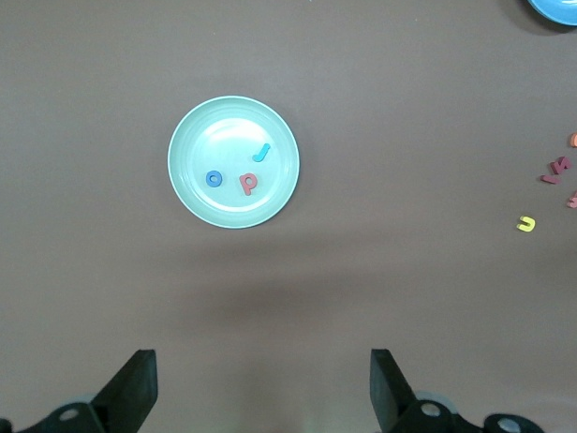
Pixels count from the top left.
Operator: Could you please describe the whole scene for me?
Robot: A pale turquoise plate holding three small letter-shaped pieces sits on a plain grey-brown surface. More small pieces in yellow, pinkish red and orange lie near the right edge, and part of a blue round object shows in the top right corner. Two dark gripper fingers reach in from the bottom.
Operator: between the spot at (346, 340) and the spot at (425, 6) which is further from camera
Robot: spot at (346, 340)
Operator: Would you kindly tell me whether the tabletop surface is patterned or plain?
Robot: Plain, with soft shadows
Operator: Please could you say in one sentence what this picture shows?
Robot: It shows a robot gripper's view of a surface with a light turquoise plate and some small colourful letter-like pieces on and around it.
